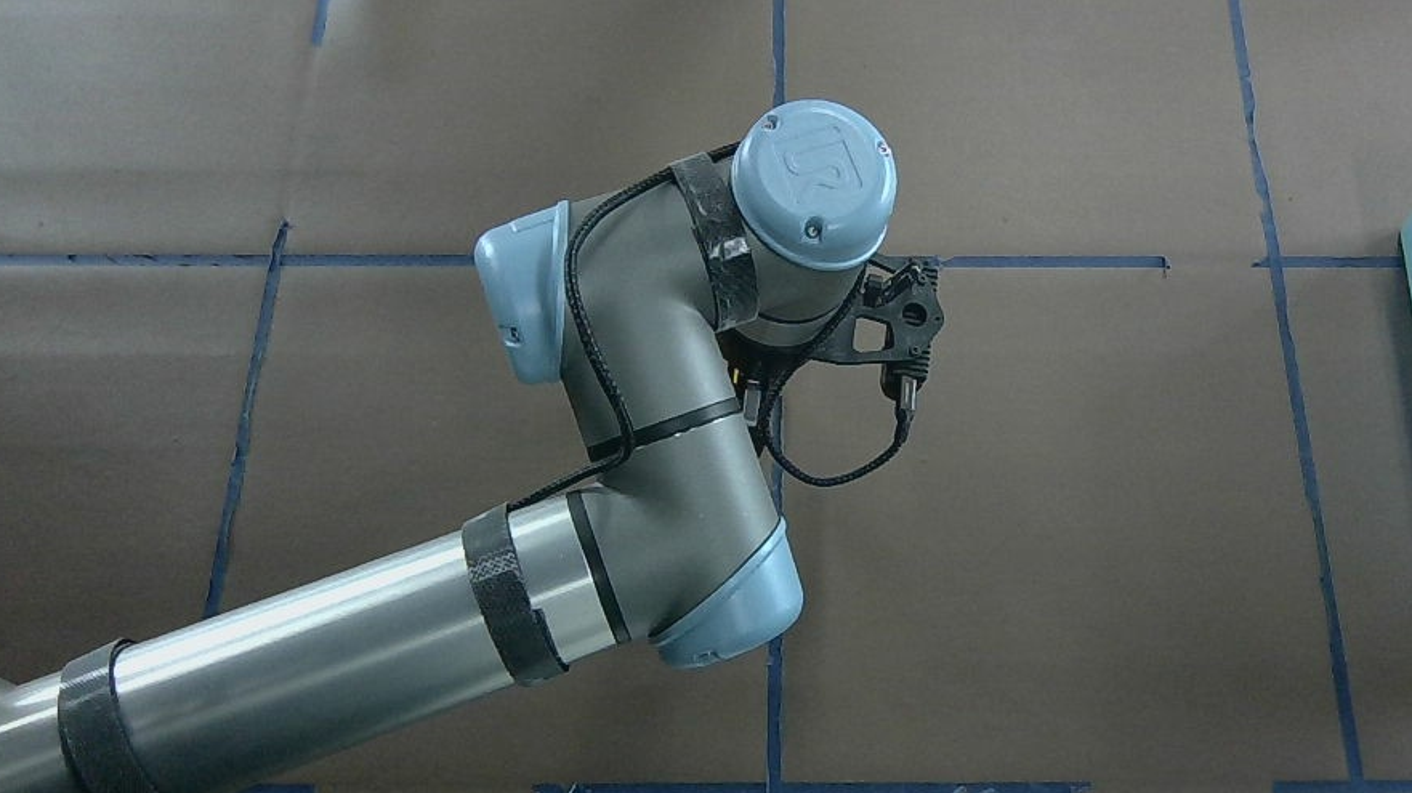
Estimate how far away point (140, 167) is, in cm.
92.9
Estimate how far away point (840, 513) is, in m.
0.827
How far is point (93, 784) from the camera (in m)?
0.452
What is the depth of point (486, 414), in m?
0.853
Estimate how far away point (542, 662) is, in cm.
49.3
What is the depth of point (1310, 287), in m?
0.894
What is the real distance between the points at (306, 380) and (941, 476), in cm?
48.9
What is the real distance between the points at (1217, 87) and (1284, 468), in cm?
34.5
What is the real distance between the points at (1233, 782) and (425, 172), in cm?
77.1
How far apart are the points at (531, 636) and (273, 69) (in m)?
0.700
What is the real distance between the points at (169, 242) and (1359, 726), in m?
0.968
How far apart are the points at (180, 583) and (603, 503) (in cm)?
47.0
